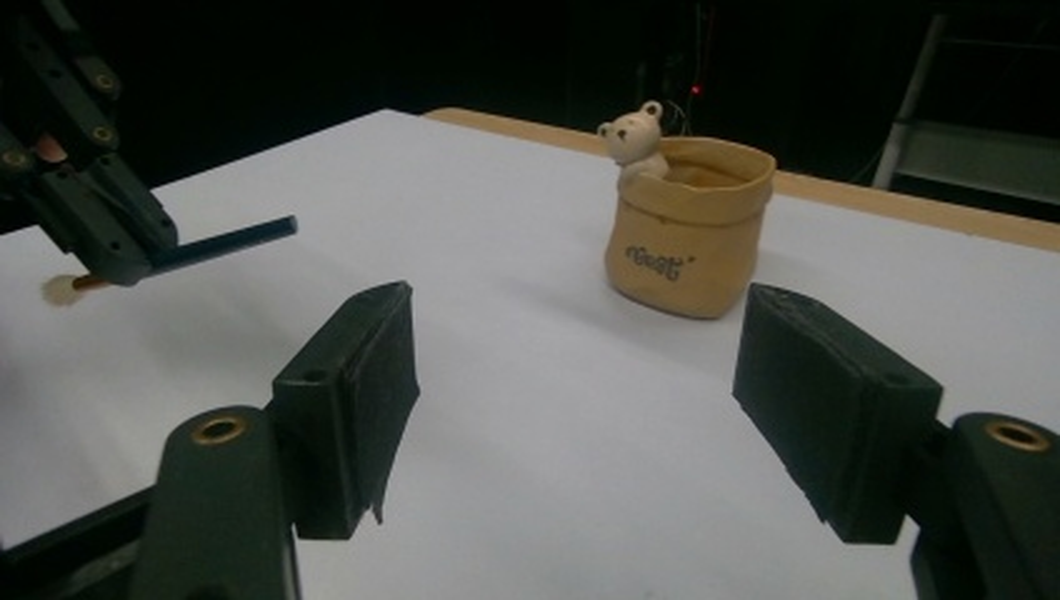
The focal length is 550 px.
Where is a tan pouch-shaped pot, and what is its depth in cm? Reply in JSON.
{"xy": [688, 231], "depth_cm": 26.5}
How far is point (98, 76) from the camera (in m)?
0.195
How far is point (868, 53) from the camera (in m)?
1.375
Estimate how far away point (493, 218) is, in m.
0.414
